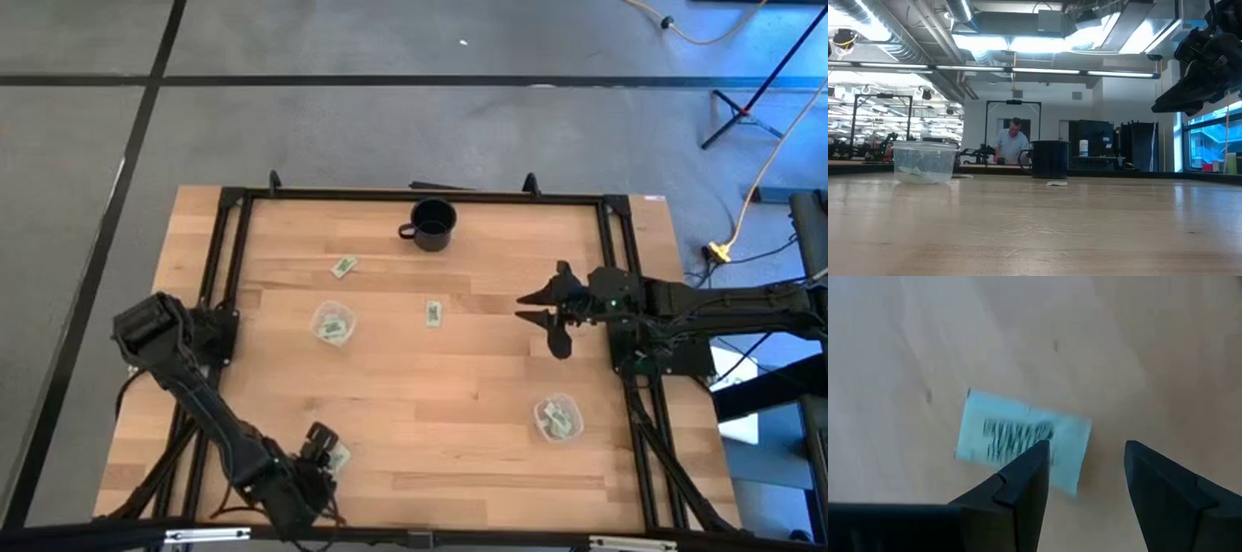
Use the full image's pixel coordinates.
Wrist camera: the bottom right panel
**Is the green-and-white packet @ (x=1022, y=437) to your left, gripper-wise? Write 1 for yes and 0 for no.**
1

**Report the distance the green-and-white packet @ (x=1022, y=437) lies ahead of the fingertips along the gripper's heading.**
Counting only the direction the gripper points, the green-and-white packet @ (x=1022, y=437) is ahead of the jaw tips by 1.6 cm.

